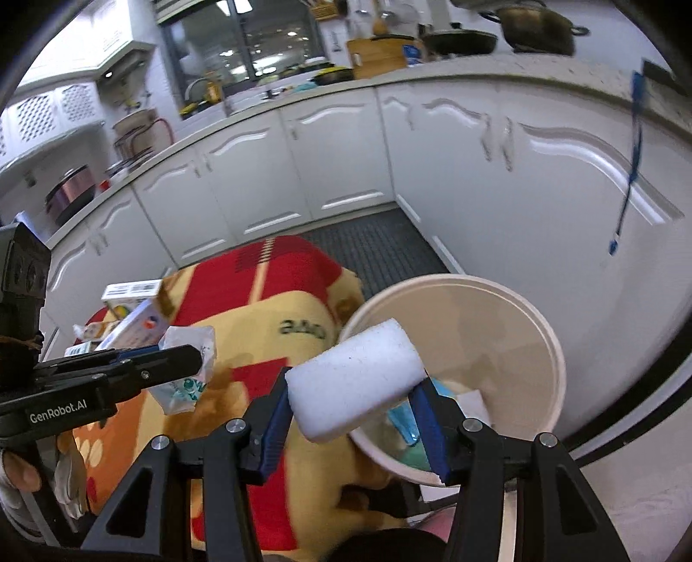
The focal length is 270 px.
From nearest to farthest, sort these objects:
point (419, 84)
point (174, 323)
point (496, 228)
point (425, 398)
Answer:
point (425, 398) < point (174, 323) < point (496, 228) < point (419, 84)

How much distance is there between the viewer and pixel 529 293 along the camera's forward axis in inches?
18.16

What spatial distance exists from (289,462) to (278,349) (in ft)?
0.341

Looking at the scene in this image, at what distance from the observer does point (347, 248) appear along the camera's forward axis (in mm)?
1251

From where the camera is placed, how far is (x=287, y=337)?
0.242m

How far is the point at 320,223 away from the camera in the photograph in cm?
144.2

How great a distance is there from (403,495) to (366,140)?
4.677 ft

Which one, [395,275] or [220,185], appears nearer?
[395,275]

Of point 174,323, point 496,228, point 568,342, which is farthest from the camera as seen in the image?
point 496,228

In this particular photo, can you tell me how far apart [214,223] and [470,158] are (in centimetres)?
131.7

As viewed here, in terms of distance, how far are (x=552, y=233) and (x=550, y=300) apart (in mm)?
128

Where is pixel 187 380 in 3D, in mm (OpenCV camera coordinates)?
(-99, 45, 139)

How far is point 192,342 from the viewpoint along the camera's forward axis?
0.146 metres

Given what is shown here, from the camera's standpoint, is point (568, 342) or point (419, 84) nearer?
point (568, 342)

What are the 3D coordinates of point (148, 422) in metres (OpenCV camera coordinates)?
(-0.204, 0.118, 0.199)

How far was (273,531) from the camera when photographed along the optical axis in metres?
0.126

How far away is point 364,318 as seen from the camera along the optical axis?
13.30 inches

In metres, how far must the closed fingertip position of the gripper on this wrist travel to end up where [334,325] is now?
0.194

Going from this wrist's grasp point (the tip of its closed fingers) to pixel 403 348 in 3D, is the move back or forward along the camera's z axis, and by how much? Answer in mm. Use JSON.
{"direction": "back", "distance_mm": 24}

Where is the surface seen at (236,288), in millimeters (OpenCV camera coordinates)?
(-140, -24, 316)

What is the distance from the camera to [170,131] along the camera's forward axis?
4.122 ft

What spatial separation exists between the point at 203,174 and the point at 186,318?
1193 mm

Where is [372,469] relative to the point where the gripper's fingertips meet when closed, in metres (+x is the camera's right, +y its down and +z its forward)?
(0.025, 0.136, 0.116)

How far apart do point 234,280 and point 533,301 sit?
0.547 m

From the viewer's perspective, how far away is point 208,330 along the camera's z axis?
15.3 centimetres

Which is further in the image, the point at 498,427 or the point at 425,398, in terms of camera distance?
the point at 498,427

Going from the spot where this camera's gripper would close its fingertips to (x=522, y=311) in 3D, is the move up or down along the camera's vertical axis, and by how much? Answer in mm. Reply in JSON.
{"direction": "up", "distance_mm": 31}
